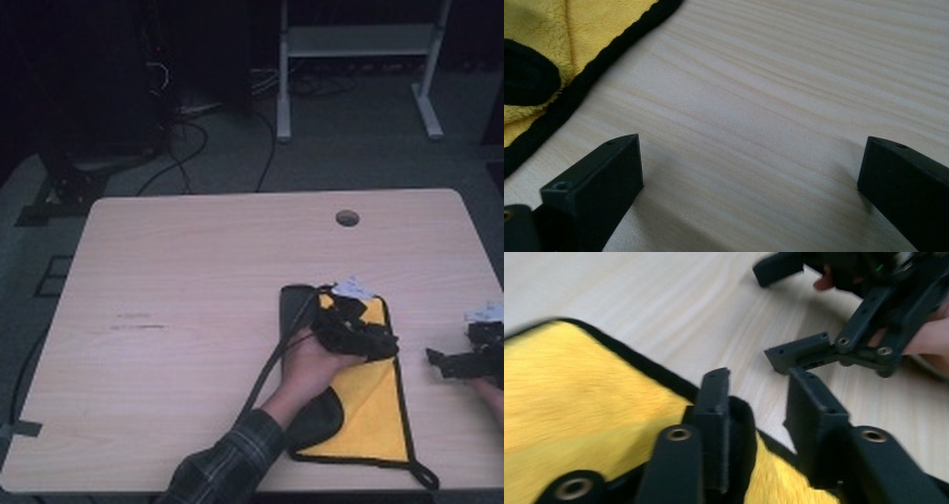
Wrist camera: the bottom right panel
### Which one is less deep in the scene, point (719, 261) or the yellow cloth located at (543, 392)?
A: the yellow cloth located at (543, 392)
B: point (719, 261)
A

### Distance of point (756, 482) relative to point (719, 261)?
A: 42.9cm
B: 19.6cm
B

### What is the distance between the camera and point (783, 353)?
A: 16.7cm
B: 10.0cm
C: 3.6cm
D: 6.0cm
A

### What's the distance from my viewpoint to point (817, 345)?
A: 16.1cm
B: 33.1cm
A

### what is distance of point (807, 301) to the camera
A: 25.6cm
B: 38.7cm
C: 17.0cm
A

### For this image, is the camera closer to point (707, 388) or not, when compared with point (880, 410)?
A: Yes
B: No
A

